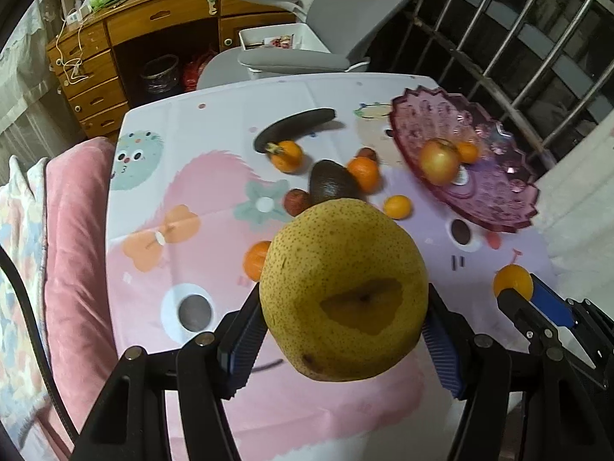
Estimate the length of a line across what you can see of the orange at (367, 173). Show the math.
Physical size ~ 4.6 cm
Edges: (356, 157), (377, 187)
Size in pixels = sqrt((377 - 356)**2 + (187 - 157)**2) = 37 px
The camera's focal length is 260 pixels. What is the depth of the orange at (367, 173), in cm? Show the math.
Depth = focal length * physical size / size in pixels = 260 * 4.6 / 37 = 32.3 cm
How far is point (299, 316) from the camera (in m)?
0.078
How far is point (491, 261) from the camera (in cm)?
34.7
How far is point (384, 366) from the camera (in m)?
0.082
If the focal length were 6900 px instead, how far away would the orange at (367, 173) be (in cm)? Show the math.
Depth = focal length * physical size / size in pixels = 6900 * 4.6 / 37 = 857.8 cm
